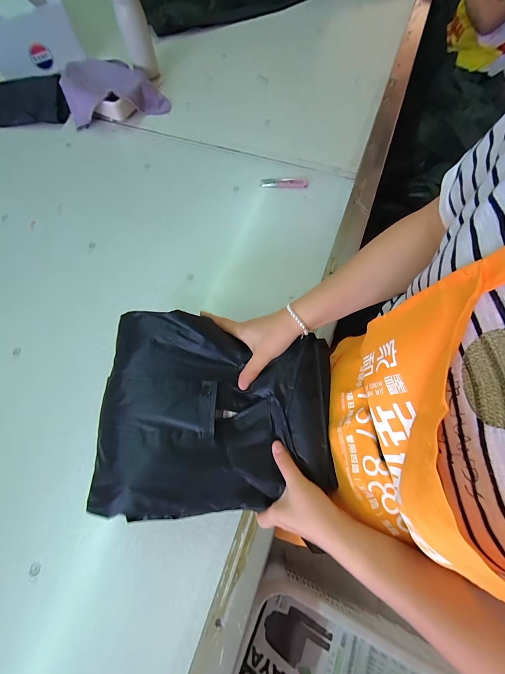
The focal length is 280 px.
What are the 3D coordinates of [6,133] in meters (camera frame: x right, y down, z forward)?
(-0.618, -0.512, 0.697)

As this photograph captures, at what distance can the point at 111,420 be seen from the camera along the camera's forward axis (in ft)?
1.135

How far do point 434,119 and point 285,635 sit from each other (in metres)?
1.835

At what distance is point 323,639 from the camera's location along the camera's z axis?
0.776 meters

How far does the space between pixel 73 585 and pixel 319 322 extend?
479 mm

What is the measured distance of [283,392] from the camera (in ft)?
1.154

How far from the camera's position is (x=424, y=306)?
0.702ft

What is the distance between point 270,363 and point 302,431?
9.2 cm

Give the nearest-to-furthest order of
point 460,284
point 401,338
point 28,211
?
point 460,284 → point 401,338 → point 28,211

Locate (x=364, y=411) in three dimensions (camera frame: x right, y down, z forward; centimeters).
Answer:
(12.6, 8.3, 31.1)

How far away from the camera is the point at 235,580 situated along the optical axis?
0.363 metres

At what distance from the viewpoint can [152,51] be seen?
0.721 metres

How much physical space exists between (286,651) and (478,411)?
3.414 ft

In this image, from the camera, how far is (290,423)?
0.341 metres

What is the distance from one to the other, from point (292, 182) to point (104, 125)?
0.513 meters

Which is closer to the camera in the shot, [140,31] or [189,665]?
[189,665]

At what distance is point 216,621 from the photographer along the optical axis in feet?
1.136

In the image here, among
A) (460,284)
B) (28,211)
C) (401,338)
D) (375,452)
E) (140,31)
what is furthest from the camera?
(140,31)

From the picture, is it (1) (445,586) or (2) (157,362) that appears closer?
(1) (445,586)

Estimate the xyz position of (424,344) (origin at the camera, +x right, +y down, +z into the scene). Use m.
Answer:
(0.129, 0.005, 0.208)

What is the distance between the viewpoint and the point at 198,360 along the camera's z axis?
1.213ft

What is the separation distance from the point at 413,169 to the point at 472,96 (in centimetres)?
27.1
